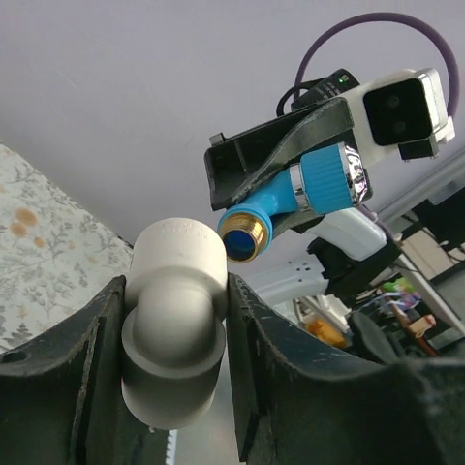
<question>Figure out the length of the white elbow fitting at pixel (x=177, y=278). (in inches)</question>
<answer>Roughly 2.9 in at its longest.</answer>
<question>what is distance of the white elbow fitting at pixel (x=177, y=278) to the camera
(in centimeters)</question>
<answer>Somewhere near 12.4 cm.</answer>
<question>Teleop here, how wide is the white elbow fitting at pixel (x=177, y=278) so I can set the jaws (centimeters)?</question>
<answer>The white elbow fitting at pixel (x=177, y=278): about 3.2 cm.</answer>
